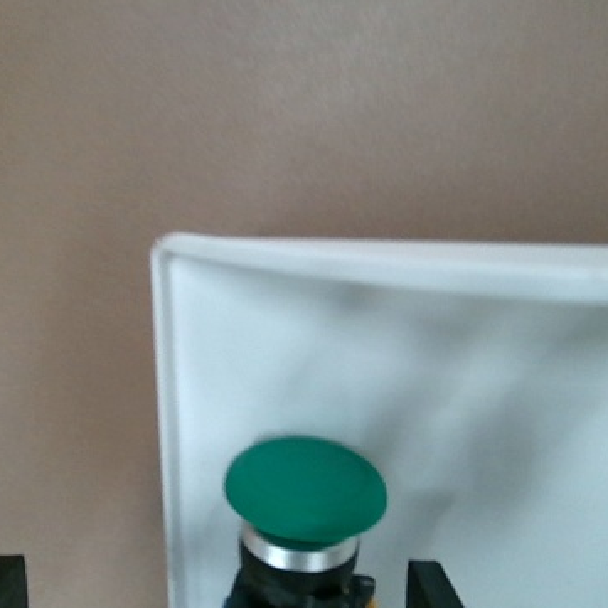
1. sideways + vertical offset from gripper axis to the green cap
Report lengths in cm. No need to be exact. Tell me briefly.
Move 2 cm to the right and 2 cm up to align with the green cap.
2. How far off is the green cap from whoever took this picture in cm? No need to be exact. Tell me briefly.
Approximately 17 cm.
